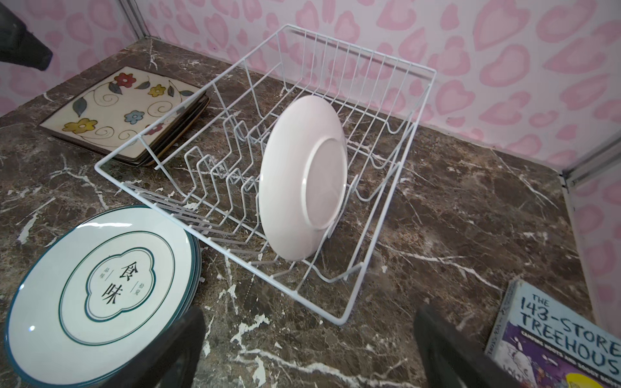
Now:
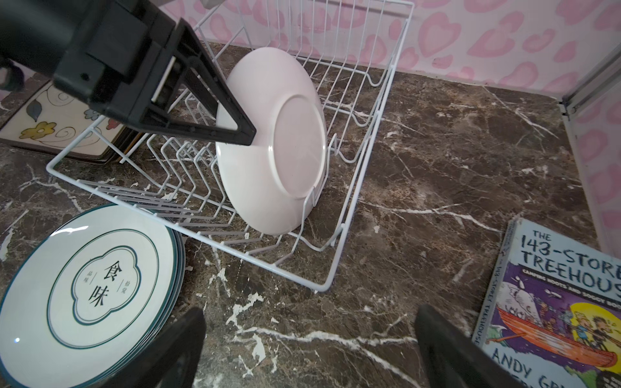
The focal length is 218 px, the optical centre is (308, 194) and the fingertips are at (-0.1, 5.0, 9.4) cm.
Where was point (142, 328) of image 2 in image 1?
[150, 334]
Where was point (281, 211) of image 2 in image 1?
[301, 239]
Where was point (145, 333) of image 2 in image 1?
[153, 339]
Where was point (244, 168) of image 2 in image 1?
[279, 194]
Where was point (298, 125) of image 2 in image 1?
[327, 163]
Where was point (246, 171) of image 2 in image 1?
[281, 197]
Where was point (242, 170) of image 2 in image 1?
[277, 195]
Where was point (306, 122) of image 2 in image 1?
[334, 161]
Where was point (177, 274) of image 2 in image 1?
[192, 284]
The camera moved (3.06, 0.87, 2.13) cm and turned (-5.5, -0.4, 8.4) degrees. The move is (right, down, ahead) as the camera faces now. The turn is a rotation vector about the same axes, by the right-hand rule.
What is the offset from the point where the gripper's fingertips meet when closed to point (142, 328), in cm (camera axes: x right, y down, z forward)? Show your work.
Same point in image 1: (150, 334)
Lens distortion: small
With the camera's turn undone = (150, 334) rotated by (5.5, 0.4, -8.4) degrees = (181, 325)
Disparity in x = 181 - 142 = 39 px
Pixels from centre = 181 - 308 = -127 px
Depth = (focal length × move right - pixels from centre × move ahead) / disparity = (218 × 3.06 - (-127) × 2.13) / 39 = (667.08 - (-270.51)) / 39 = 937.59 / 39 = 24.0 cm
Right of the camera ≈ -18.4 cm
Down from the camera ≈ 13.8 cm
From the fingertips = (right, down, depth) - fingertips = (-18.4, 13.8, 24.0) - (-0.1, 5.0, 9.4) = (-18.3, 8.8, 14.6) cm
If I closed now, would that point be between the fingertips? no
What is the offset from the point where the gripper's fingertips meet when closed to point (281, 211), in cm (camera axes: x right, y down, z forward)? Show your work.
Same point in image 1: (301, 239)
Lens distortion: small
With the camera's turn undone = (301, 239) rotated by (5.5, 0.4, -8.4) degrees = (308, 218)
Disparity in x = 308 - 281 = 27 px
Pixels from centre = 308 - 308 = 0 px
Depth = (focal length × move right - pixels from centre × move ahead) / disparity = (218 × 3.06 - 0 × 2.13) / 27 = (667.08 - 0) / 27 = 667.08 / 27 = 24.7 cm
Right of the camera = (x - centre x) × depth / focal length = (281 - 308) × 24.7 / 218 = -3.1 cm
Down from the camera = (y - centre y) × depth / focal length = (211 - 194) × 24.7 / 218 = 1.9 cm
From the fingertips = (right, down, depth) - fingertips = (-3.1, 1.9, 24.7) - (-0.1, 5.0, 9.4) = (-3.0, -3.1, 15.3) cm
If I closed now, would that point be between the fingertips? no
